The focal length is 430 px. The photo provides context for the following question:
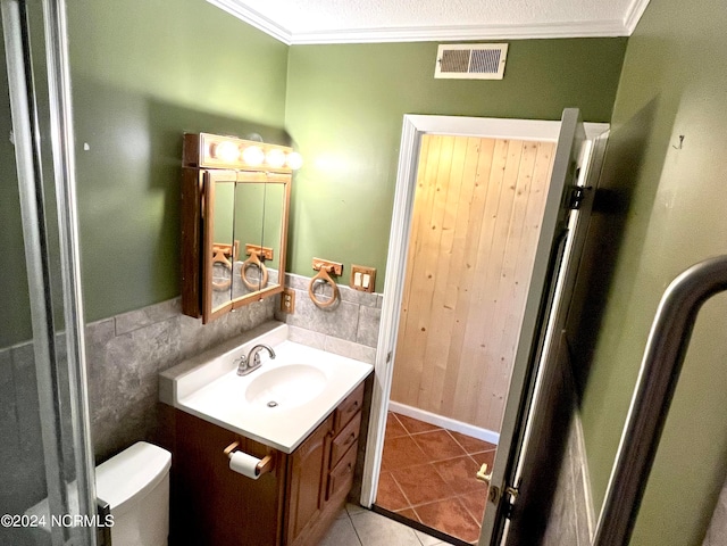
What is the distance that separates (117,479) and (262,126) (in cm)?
159

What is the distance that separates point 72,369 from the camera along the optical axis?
2.73 ft

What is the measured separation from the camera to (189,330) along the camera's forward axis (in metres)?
1.86

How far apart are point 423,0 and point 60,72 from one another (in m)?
1.28

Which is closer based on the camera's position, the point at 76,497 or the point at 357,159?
the point at 76,497

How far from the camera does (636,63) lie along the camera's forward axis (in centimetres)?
135

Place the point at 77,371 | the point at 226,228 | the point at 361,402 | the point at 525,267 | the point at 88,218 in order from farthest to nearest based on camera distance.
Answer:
the point at 525,267 → the point at 361,402 → the point at 226,228 → the point at 88,218 → the point at 77,371

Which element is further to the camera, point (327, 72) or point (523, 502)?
point (327, 72)

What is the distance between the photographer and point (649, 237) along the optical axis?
0.86 meters

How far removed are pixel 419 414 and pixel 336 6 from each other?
2.73 m

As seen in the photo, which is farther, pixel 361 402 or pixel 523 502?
pixel 361 402

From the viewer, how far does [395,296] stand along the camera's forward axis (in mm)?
2127

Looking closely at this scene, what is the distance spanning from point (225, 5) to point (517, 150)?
182 centimetres

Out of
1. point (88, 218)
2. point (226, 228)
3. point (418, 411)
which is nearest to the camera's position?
point (88, 218)

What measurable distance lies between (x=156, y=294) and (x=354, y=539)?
1.59 metres

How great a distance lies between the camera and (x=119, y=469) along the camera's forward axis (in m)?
1.49

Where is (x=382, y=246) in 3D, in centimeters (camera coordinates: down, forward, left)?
(-13, 212, -9)

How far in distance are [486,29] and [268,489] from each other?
204 cm

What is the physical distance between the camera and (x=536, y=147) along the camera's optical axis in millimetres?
2598

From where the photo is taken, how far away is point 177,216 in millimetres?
1701

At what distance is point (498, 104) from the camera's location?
72.1 inches

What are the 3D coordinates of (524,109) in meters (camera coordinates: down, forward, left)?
(-0.69, 1.80, -0.68)

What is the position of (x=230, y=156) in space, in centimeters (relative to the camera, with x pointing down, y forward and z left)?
(-48, 174, 55)
